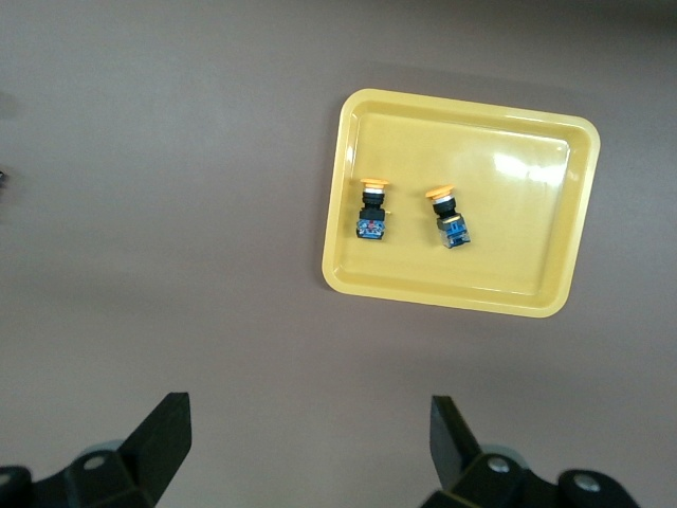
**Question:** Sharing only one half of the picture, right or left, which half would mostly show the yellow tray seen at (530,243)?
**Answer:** Right.

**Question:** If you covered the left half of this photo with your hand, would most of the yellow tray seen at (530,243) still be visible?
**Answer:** Yes.

